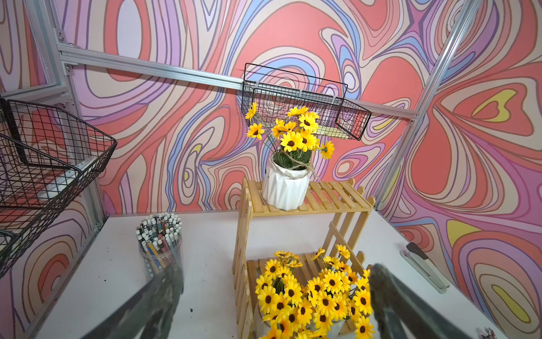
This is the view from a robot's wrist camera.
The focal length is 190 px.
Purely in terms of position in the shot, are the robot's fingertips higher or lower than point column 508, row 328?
The robot's fingertips are higher in the shot.
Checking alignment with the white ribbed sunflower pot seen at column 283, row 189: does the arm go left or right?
To bring the tool in line with the white ribbed sunflower pot seen at column 283, row 189, nudge it right.
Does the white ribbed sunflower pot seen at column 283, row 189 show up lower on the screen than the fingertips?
No.
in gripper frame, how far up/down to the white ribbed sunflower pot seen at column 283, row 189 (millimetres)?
The up/down move of the end effector in its own frame that lines it up with the white ribbed sunflower pot seen at column 283, row 189 is 105 millimetres down.
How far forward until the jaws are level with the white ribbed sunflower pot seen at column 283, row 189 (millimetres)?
The fingertips would draw even with the white ribbed sunflower pot seen at column 283, row 189 after a forward move of 231 millimetres.
